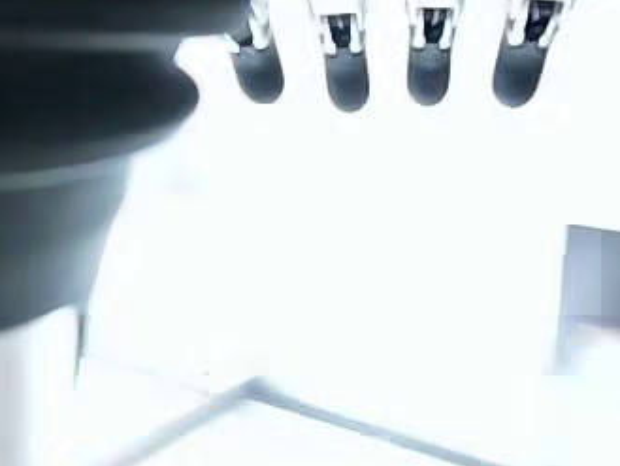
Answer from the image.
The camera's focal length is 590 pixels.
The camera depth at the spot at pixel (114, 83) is 6.9 centimetres.
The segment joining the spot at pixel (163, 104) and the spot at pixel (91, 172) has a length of 1.2 centimetres.
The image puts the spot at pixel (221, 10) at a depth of 7.1 centimetres.
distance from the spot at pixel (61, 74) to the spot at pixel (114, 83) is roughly 0.6 centimetres
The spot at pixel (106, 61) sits 6.8 centimetres from the camera.
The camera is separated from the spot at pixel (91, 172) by 7.4 centimetres.
